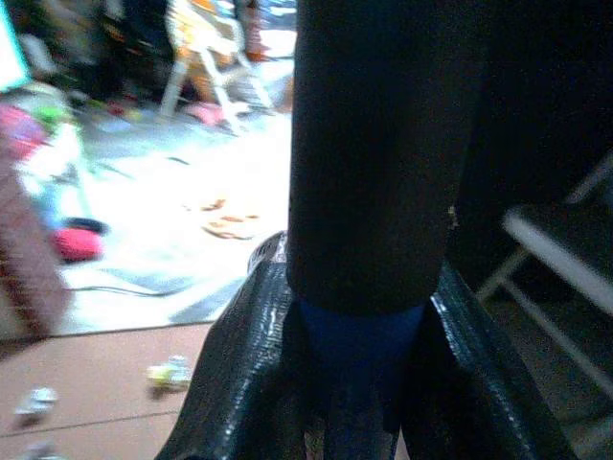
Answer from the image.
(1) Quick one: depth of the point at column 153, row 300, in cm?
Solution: ~121.9 centimeters
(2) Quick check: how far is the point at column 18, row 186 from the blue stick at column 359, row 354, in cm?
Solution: ~118.0 centimeters
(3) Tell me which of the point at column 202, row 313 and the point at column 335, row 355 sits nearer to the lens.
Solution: the point at column 335, row 355
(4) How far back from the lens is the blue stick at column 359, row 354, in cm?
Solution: ~6.2 centimeters
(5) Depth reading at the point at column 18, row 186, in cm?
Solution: ~97.9 centimeters
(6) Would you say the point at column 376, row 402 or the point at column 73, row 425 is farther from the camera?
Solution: the point at column 73, row 425
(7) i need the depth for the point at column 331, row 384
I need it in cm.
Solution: ~6.6 centimeters
